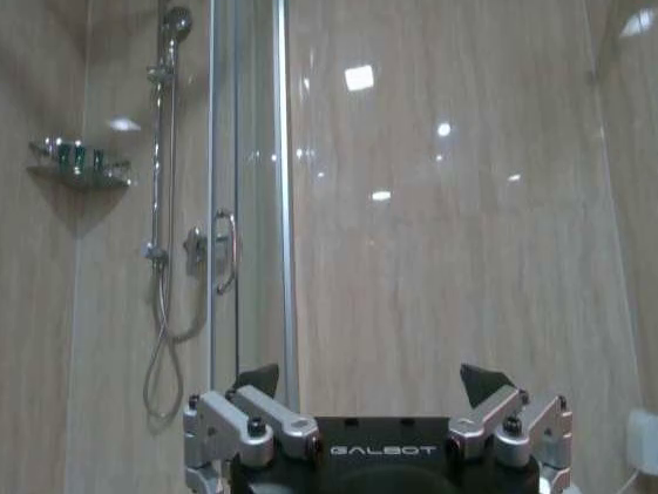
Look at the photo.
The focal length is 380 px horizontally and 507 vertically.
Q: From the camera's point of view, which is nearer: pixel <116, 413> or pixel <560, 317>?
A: pixel <560, 317>
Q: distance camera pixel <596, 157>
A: approximately 1.23 meters
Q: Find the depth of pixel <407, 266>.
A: approximately 1.32 meters
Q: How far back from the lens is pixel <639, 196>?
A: approximately 1.08 meters
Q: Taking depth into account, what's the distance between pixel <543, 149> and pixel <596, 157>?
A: approximately 0.17 meters
